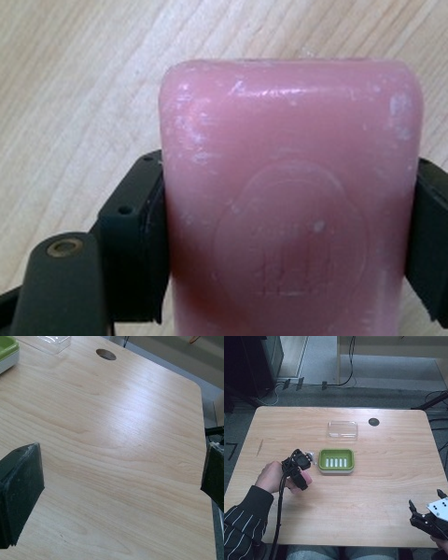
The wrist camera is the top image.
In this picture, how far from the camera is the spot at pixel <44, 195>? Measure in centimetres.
15.4 cm

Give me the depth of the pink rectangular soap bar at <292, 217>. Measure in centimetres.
7.4 cm

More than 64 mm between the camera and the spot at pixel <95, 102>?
Yep

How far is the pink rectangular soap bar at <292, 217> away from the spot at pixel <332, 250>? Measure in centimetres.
1.1 cm

